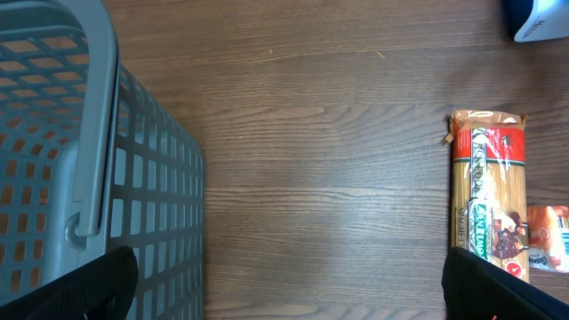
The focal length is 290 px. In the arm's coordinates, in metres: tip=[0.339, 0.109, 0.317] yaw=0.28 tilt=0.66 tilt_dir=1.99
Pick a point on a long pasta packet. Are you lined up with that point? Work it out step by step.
Long pasta packet: at (489, 214)
Spot straight below the gripper: (309, 230)
Gap right in the picture ~ 0.226 m
Gap up in the picture ~ 0.021 m
Picture right, in the arm's axes = (cos(yaw), sin(yaw)) = (cos(0.28), sin(0.28)) = (0.961, 0.276)
Picture up, in the arm's axes = (-sin(yaw), cos(yaw)) = (-0.276, 0.961)
Move = gap right * picture right + gap up * picture up = 0.226 * (0.961, 0.276) + 0.021 * (-0.276, 0.961) = (0.211, 0.083) m
Target = tip + move = (0.339, 0.109) + (0.211, 0.083) = (0.550, 0.192) m
Length of the move = sqrt(0.211**2 + 0.083**2) = 0.227 m
Lined up (within 0.02 m)? 0.227 >= 0.02, so no
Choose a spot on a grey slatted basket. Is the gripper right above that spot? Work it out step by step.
Grey slatted basket: at (103, 177)
Spot straight below the gripper: (309, 230)
Gap right in the picture ~ -0.107 m
Gap up in the picture ~ 0.036 m
Picture right, in the arm's axes = (cos(yaw), sin(yaw)) = (cos(0.28), sin(0.28)) = (0.961, 0.276)
Picture up, in the arm's axes = (-sin(yaw), cos(yaw)) = (-0.276, 0.961)
Move = gap right * picture right + gap up * picture up = -0.107 * (0.961, 0.276) + 0.036 * (-0.276, 0.961) = (-0.113, 0.005) m
Target = tip + move = (0.339, 0.109) + (-0.113, 0.005) = (0.226, 0.114) m
Length of the move = sqrt((-0.113)**2 + 0.005**2) = 0.113 m
Lined up (within 0.02 m)? 0.113 >= 0.02, so no
